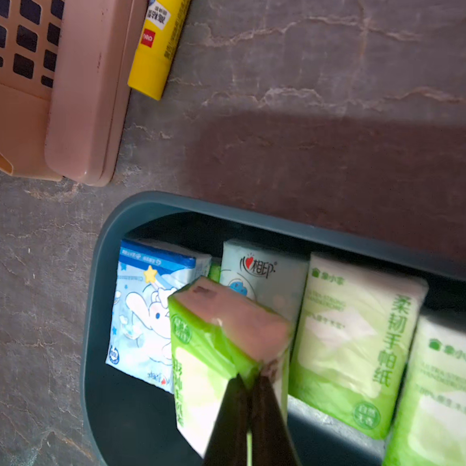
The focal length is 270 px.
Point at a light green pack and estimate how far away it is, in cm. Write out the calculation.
Position in the image: (362, 305)
Edges: (335, 417), (370, 270)
Apparent span = √((370 − 335)² + (417 − 270)²) = 151 px
True span ≈ 7.0 cm
Depth = focal length × true span / apparent span = 270 × 7.0 / 151 = 12.5 cm
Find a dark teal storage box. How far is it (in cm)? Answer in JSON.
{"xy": [140, 445], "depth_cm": 17.8}
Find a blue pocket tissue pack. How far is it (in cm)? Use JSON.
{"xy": [156, 266], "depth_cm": 15.1}
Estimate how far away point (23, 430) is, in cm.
34.4
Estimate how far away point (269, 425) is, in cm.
7.0
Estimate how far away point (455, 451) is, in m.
0.112
